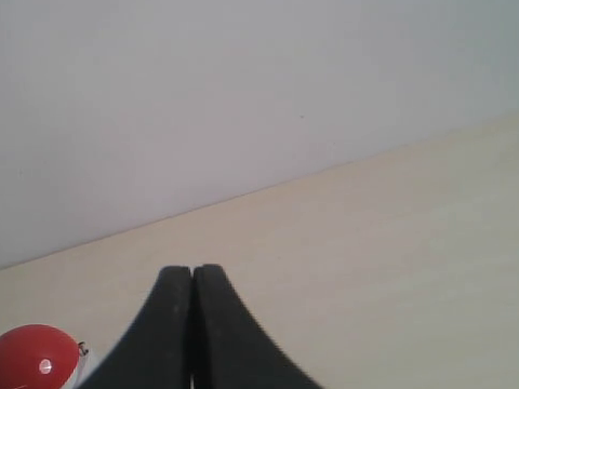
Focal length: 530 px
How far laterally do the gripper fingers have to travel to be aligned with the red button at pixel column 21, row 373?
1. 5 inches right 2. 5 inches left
2
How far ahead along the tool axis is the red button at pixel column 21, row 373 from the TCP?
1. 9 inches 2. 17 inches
1
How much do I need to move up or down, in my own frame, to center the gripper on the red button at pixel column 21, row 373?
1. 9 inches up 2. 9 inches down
2
